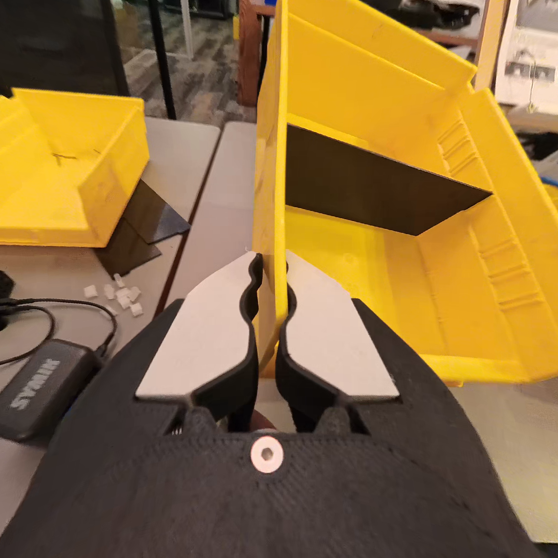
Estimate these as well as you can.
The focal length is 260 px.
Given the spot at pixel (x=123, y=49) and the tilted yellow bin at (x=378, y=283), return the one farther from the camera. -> The spot at pixel (x=123, y=49).
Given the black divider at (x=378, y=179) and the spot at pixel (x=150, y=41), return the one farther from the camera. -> The spot at pixel (x=150, y=41).
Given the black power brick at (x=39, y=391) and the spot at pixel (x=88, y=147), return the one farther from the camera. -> The spot at pixel (x=88, y=147).
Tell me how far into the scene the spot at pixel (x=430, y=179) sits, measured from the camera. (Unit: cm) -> 21.2 cm.
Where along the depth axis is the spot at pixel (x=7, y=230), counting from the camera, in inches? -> 11.8 in.
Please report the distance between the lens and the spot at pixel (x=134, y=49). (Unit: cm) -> 312.7 cm.
